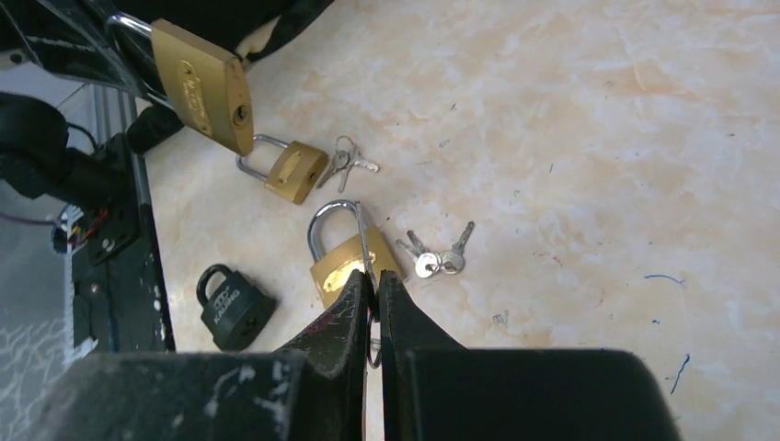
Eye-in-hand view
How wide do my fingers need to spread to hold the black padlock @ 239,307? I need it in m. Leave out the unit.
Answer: 0.050
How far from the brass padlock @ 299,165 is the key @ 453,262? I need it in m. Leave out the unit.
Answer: 0.175
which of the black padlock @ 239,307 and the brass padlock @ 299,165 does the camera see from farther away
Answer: brass padlock
